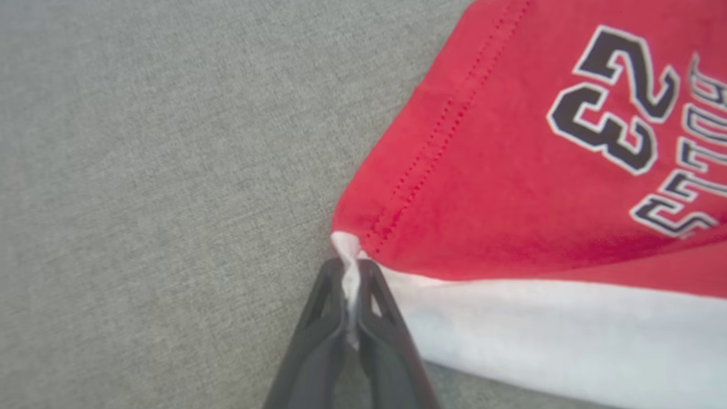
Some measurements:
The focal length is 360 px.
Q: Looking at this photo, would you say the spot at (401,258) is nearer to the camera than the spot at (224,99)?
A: Yes.
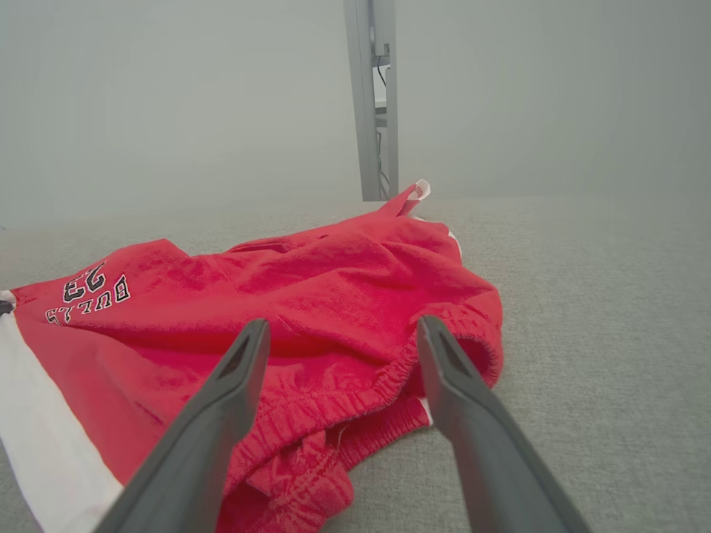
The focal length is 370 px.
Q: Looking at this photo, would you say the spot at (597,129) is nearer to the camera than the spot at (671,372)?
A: No.
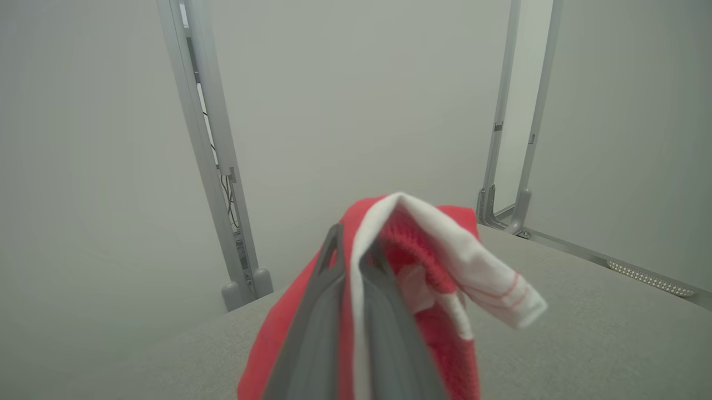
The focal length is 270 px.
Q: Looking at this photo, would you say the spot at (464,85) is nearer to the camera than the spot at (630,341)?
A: No.
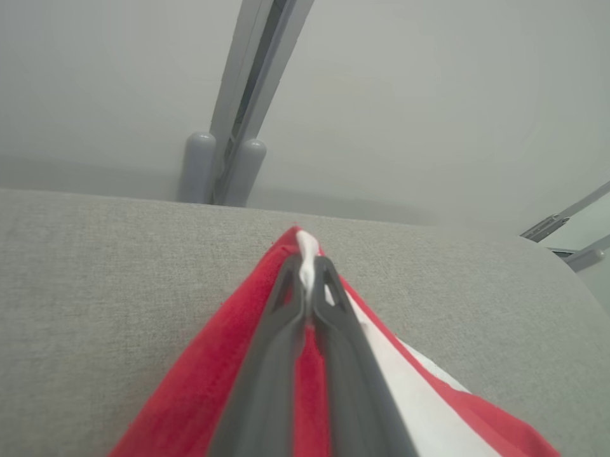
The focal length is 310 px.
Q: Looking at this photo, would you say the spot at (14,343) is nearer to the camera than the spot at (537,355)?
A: Yes.
